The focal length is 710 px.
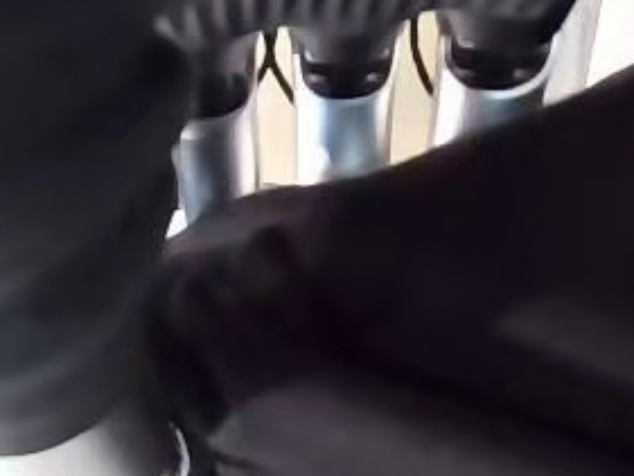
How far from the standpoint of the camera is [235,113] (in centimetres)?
13.4

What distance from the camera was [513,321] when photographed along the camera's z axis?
4.24 inches

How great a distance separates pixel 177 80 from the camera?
73 millimetres

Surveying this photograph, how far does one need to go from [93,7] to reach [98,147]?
0.013m

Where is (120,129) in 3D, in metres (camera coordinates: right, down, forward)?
(-0.019, -0.010, 0.069)

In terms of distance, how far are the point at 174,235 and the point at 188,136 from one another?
0.019 metres

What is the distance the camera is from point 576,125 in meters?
0.125

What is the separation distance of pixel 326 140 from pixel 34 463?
83mm

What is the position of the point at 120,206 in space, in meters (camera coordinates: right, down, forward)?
(-0.020, -0.003, 0.073)

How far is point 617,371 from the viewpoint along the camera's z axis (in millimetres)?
105

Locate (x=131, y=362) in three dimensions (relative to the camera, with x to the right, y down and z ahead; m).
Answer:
(-0.024, 0.016, 0.088)

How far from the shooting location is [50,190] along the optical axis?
2.58 inches

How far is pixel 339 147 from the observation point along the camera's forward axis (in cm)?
14.6

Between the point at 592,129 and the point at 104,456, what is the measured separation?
0.092 m

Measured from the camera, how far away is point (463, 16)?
11.7 centimetres

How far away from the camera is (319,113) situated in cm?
14.1
